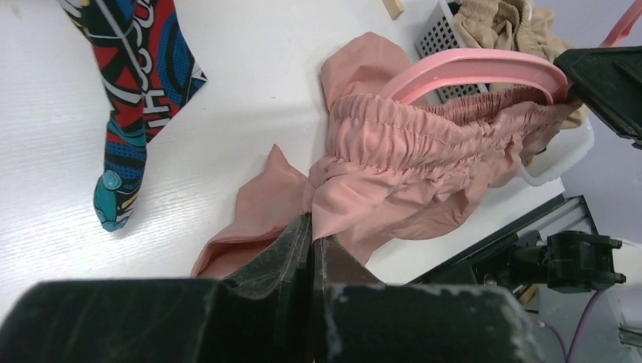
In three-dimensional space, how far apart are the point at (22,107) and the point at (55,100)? around 26 millimeters
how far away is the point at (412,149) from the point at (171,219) around 286 millimeters
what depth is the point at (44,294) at around 34 millimeters
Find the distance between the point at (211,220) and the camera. around 366 millimeters
